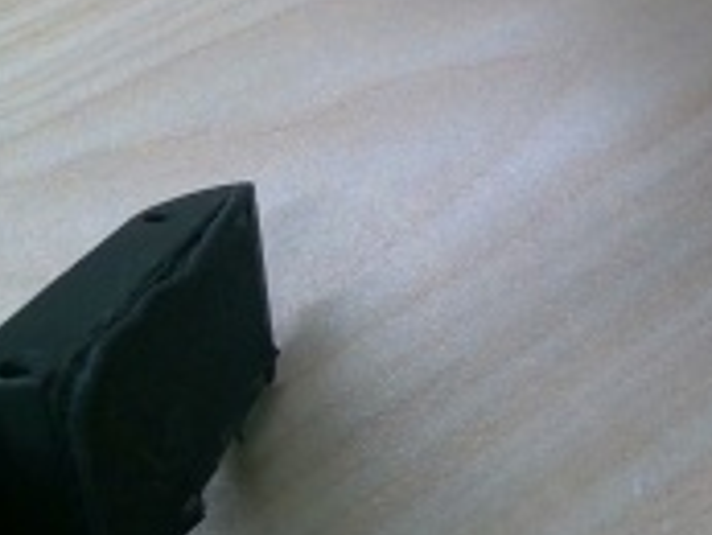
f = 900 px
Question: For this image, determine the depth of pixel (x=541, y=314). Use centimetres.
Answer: Depth: 10.4 centimetres.

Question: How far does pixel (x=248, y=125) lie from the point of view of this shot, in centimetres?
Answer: Depth: 12.3 centimetres.

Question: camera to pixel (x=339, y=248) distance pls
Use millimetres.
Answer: Around 113 millimetres.

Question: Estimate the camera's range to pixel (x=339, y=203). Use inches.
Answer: Roughly 4.5 inches.

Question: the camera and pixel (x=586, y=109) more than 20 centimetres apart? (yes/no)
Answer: No

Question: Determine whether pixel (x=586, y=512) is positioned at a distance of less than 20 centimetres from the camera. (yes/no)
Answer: Yes

